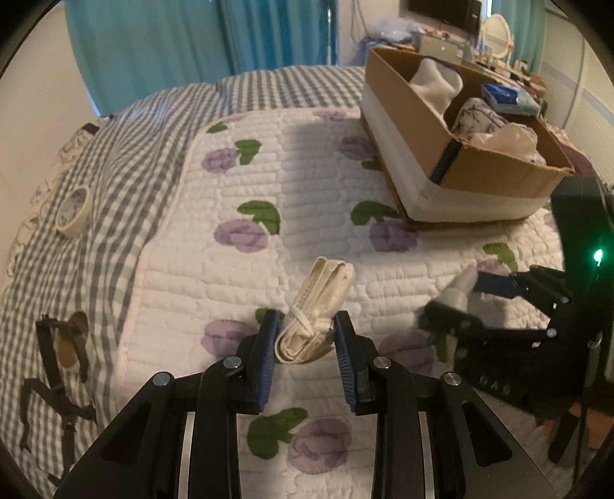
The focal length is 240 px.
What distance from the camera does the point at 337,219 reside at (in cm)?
21.4

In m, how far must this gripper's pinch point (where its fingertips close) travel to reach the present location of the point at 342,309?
0.053

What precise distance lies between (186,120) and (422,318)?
0.419 meters

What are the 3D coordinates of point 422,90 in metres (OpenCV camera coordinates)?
(0.117, -0.167, 0.169)

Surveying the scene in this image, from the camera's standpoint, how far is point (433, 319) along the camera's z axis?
15.8 centimetres

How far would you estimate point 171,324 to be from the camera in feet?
0.464

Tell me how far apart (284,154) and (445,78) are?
202 mm

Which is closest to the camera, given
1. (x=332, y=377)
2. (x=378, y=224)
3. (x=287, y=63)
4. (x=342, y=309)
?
(x=332, y=377)

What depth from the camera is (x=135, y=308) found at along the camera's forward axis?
13.5 centimetres

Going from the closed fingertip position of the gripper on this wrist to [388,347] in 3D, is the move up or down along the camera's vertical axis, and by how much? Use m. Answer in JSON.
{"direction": "down", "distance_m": 0.031}

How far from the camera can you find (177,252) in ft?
0.579

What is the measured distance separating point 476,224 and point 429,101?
13.6 cm

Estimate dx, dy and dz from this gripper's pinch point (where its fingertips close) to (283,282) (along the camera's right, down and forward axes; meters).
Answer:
(-0.016, -0.015, 0.057)

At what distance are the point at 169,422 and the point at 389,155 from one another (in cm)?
24.1

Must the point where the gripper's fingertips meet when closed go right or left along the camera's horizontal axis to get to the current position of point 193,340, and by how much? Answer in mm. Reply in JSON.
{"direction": "left", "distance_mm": 75}

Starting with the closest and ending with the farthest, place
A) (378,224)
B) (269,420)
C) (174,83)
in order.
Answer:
(269,420)
(378,224)
(174,83)

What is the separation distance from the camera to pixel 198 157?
248 millimetres

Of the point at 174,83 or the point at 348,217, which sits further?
the point at 174,83

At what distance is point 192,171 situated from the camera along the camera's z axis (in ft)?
0.789

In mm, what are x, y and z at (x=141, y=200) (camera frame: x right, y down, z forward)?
(-162, -58, 191)

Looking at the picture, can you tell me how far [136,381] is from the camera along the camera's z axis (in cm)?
10.4

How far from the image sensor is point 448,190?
0.468ft

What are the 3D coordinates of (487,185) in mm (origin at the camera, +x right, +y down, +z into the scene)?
(138, -55, 134)

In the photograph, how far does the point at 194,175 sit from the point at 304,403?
9.81 inches

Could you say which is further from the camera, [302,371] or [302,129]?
[302,129]

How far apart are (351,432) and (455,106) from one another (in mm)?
386

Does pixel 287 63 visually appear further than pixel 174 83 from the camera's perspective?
Yes
